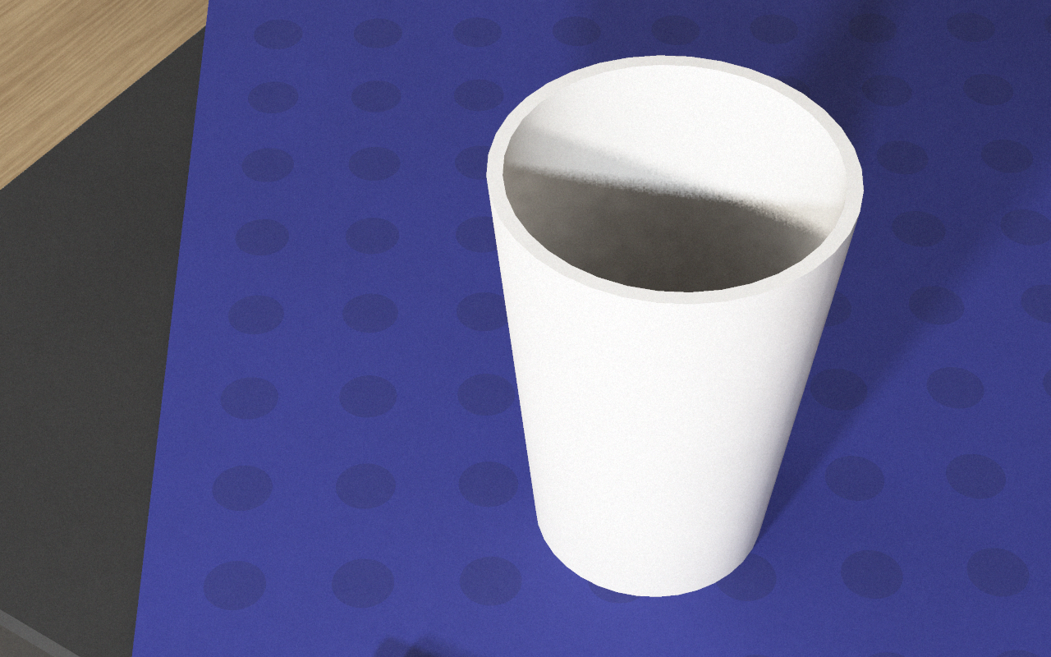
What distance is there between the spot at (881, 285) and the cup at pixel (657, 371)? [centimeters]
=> 14.2 centimetres
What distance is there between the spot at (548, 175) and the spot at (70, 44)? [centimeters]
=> 134.3 centimetres
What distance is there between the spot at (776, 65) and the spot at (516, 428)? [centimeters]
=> 14.8 centimetres
